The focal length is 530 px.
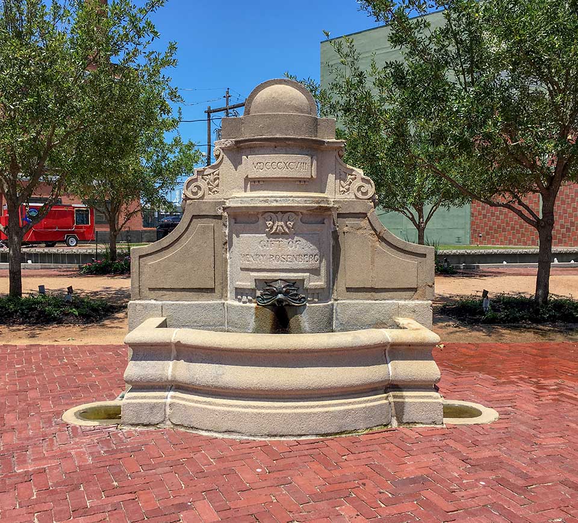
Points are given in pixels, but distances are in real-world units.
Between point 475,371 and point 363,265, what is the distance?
2547mm

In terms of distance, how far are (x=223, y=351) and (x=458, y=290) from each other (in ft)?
44.8

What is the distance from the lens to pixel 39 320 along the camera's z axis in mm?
11531

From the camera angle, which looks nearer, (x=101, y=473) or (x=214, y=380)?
(x=101, y=473)

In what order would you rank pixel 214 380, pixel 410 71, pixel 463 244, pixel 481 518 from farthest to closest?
pixel 463 244
pixel 410 71
pixel 214 380
pixel 481 518

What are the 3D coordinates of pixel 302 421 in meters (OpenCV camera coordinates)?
(0.13, 1.51, 5.00)

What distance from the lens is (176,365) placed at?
525cm

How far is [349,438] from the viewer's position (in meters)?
5.02

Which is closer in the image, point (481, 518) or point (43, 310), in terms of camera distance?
point (481, 518)

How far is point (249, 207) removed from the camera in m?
6.21

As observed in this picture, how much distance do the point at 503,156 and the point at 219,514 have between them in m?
9.49

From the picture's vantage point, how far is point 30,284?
1812 centimetres

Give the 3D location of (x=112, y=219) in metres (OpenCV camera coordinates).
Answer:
(-7.48, -1.78, 22.38)

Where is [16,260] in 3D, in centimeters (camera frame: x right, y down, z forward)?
(-646, -1, 1253)

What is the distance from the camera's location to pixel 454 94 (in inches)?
419

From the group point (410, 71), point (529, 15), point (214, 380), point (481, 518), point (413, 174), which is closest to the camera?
point (481, 518)

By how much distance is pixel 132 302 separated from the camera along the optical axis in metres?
6.48

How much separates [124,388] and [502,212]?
30958 millimetres

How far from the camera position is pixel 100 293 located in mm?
15953

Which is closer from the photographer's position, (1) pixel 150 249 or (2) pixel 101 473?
(2) pixel 101 473

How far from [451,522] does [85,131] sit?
11287 millimetres

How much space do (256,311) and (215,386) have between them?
1.57 meters

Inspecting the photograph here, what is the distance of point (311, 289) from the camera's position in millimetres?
6457
